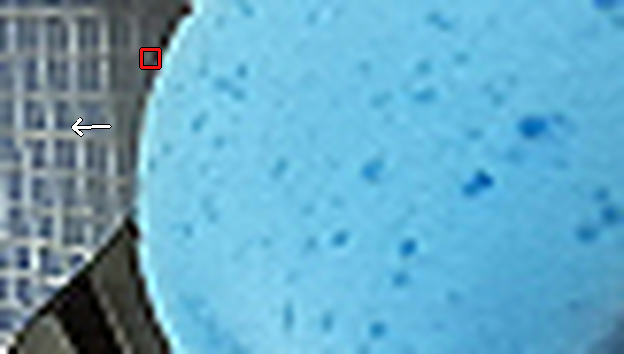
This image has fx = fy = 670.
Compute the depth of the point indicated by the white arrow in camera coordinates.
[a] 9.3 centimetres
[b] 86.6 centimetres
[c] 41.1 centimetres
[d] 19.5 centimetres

b

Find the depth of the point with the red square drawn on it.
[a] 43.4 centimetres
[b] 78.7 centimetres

b

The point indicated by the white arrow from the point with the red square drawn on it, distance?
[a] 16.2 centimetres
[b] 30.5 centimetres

a

